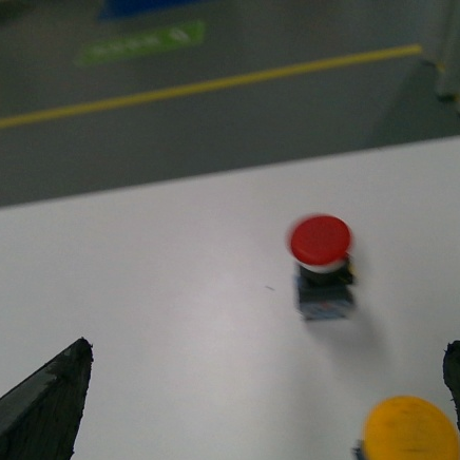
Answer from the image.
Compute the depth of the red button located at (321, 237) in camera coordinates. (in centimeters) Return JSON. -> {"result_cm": 27.5}
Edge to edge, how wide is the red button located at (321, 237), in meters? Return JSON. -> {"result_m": 0.039}
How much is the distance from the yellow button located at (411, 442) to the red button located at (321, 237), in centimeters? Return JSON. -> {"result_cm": 13.3}
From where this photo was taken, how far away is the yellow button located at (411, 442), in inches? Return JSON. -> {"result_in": 7.3}
